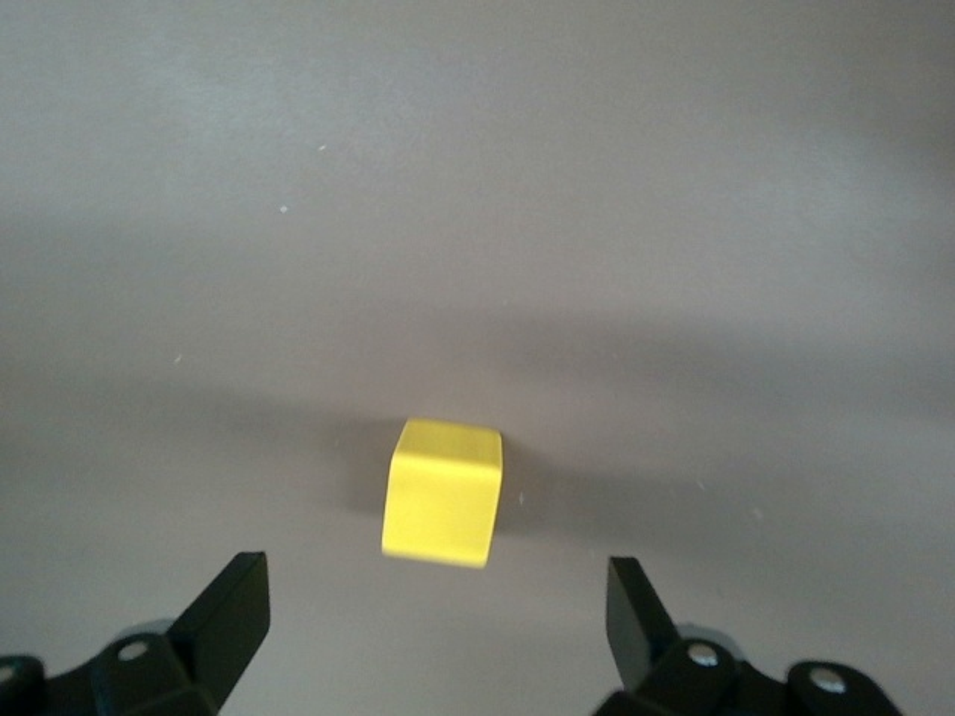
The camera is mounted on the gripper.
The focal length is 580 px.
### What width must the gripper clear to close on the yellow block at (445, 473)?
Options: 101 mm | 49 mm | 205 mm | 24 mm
49 mm

